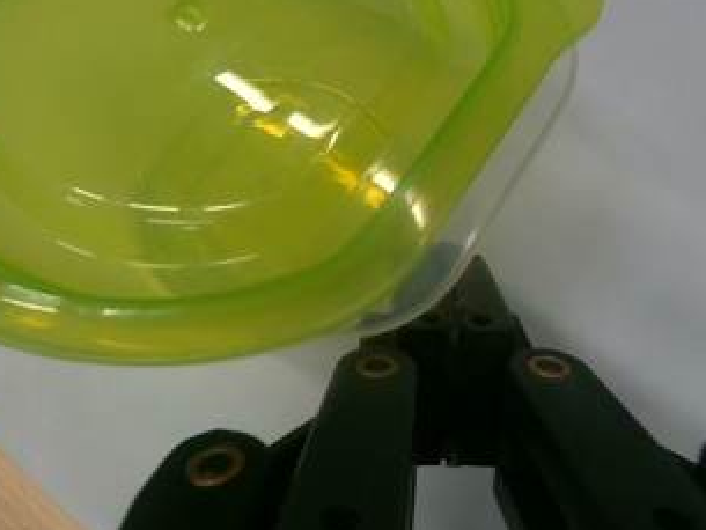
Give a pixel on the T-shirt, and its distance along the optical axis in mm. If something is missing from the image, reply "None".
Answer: None
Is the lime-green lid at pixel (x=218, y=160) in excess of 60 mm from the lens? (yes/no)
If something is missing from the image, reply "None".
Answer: yes
